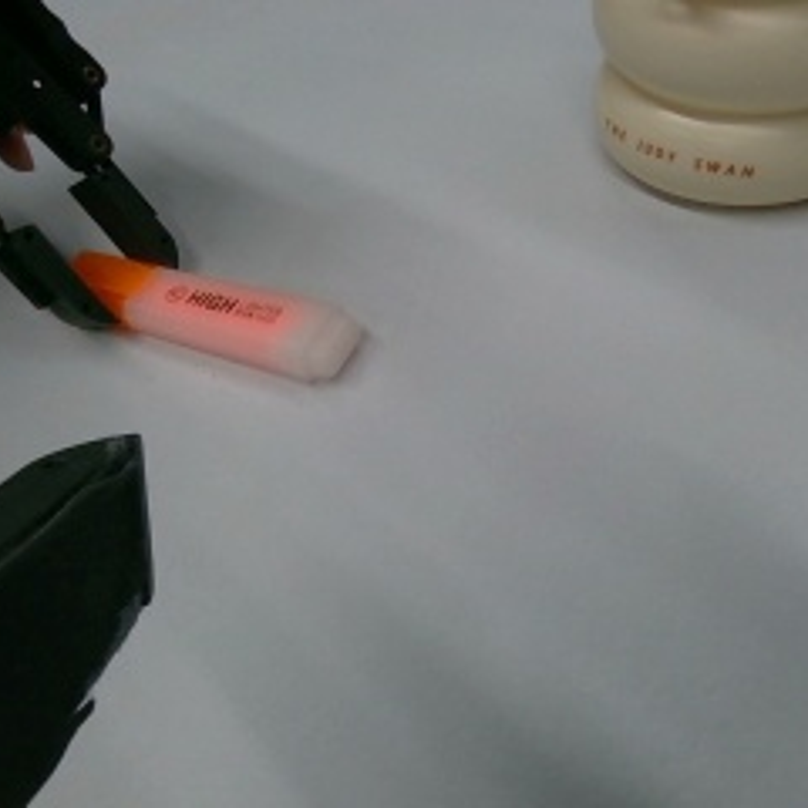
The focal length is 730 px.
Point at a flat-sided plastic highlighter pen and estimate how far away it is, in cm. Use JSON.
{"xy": [287, 334], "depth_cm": 21.5}
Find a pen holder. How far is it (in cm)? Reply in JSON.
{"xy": [759, 92], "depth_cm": 19.8}
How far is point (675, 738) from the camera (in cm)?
14.2
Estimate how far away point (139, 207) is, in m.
0.253
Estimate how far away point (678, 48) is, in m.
0.200
